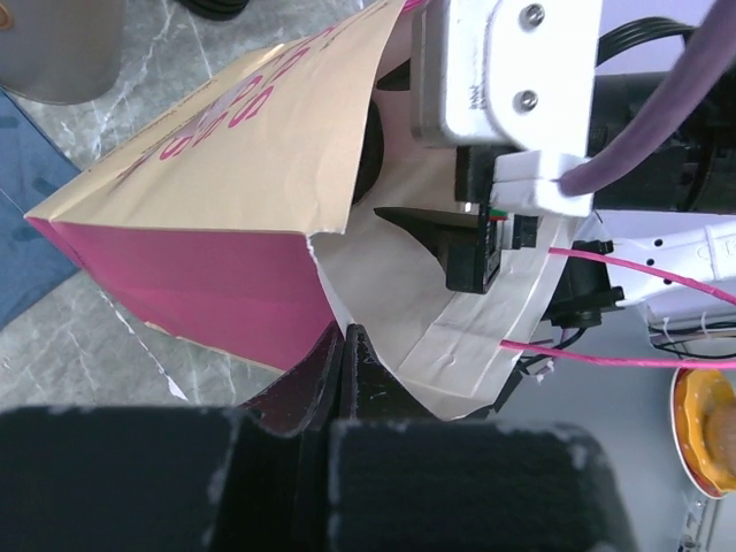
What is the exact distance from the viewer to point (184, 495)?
30 millimetres

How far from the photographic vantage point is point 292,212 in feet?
0.412

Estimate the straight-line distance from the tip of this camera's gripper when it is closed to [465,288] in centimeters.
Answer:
6.2

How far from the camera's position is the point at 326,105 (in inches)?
5.50

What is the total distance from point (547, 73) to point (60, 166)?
0.361m

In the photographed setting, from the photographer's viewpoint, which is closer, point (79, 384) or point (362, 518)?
point (362, 518)

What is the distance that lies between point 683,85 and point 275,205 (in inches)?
3.91

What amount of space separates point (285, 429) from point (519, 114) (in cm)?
9.5

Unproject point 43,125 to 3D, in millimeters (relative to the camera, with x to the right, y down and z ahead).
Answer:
(-249, -118, 343)

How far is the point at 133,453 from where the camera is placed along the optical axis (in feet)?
0.104

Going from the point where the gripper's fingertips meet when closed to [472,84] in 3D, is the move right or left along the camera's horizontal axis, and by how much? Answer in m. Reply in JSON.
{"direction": "right", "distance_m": 0.032}

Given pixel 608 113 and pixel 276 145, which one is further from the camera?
pixel 608 113

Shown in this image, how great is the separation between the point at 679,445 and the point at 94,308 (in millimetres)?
789

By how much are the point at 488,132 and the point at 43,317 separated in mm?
334

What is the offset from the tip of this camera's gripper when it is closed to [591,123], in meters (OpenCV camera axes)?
(0.092, -0.077, 0.021)

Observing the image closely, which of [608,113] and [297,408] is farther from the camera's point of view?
[608,113]

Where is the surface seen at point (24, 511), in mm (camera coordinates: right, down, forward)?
(-23, 16, 31)

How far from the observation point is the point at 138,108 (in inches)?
15.19

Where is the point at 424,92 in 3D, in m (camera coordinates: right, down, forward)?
(0.016, -0.051, 0.124)

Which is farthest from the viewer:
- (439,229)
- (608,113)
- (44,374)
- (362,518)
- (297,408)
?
(44,374)

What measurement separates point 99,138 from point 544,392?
1.818 feet

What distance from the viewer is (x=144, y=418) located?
0.034 m

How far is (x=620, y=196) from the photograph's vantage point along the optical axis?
0.604 feet

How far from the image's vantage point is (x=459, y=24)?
0.356ft

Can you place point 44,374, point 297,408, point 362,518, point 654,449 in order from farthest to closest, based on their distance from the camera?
1. point 654,449
2. point 44,374
3. point 297,408
4. point 362,518

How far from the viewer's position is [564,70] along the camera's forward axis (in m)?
0.115

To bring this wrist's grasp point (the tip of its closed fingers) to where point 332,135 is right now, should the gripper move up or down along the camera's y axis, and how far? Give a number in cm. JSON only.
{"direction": "up", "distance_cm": 6.0}
